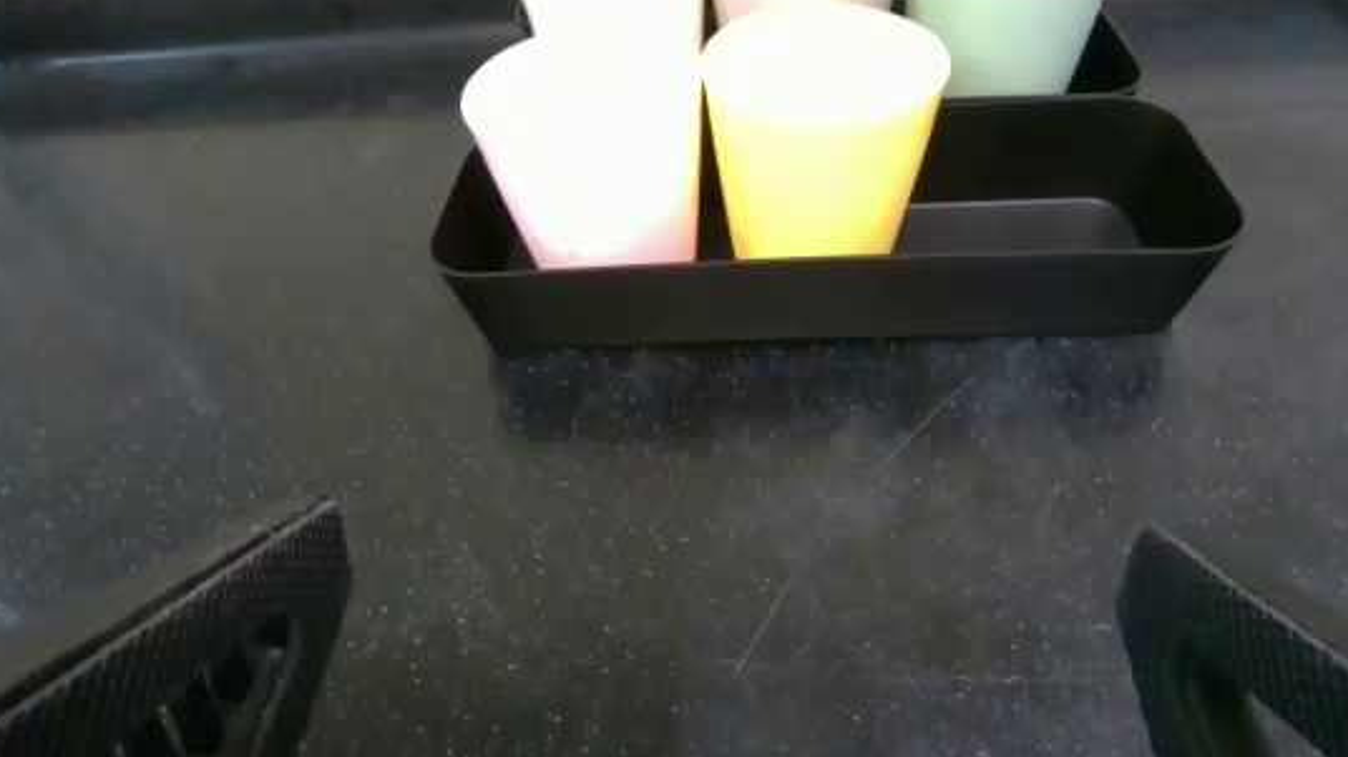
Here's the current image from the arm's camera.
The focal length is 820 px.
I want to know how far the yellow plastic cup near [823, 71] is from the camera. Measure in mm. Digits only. 273
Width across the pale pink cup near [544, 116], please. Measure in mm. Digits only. 67
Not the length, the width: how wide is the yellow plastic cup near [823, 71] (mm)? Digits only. 65
